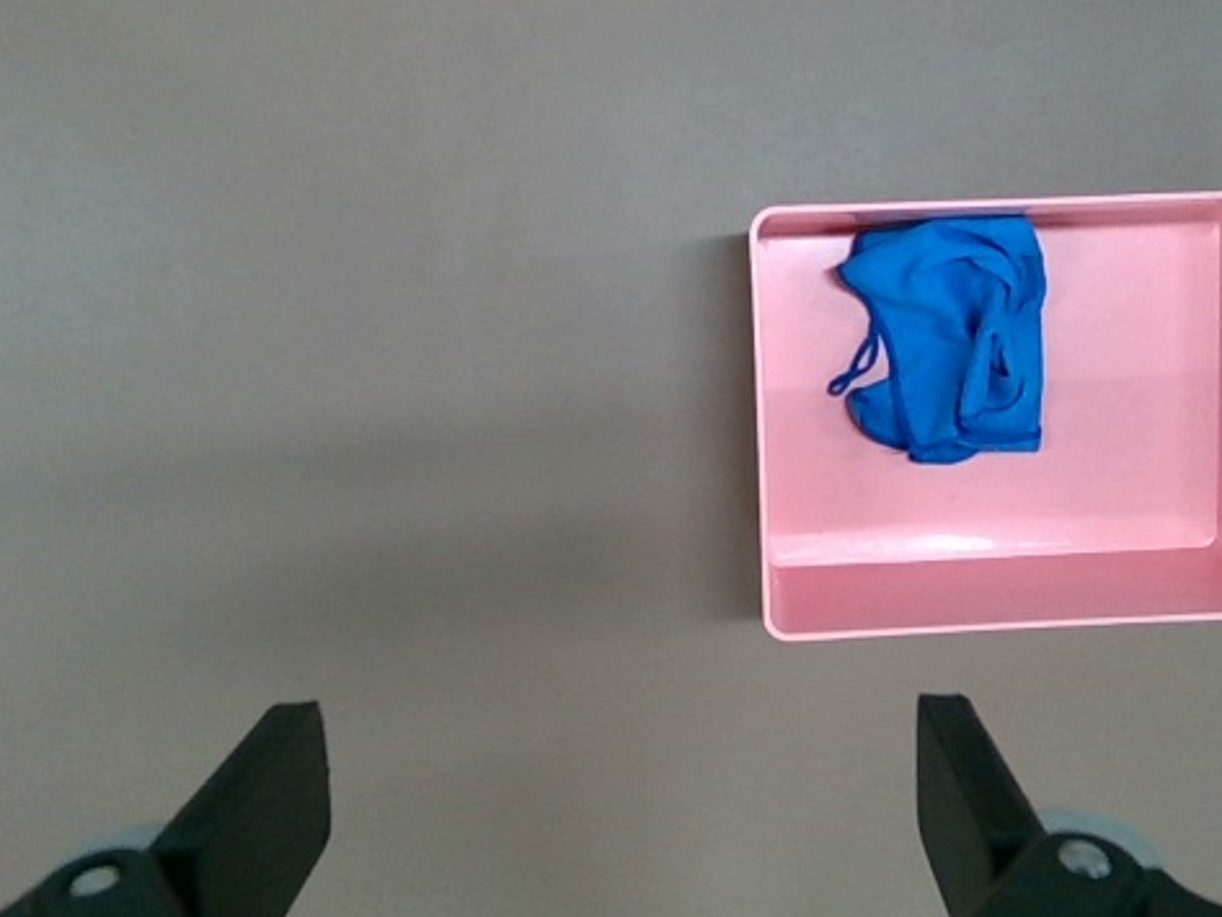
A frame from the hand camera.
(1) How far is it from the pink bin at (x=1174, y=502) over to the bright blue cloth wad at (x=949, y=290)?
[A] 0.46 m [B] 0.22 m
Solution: B
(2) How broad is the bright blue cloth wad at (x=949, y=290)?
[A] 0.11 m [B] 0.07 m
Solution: A
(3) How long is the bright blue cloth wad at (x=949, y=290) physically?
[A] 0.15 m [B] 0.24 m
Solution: A
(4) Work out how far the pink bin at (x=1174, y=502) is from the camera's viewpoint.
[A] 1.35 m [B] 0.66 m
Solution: B
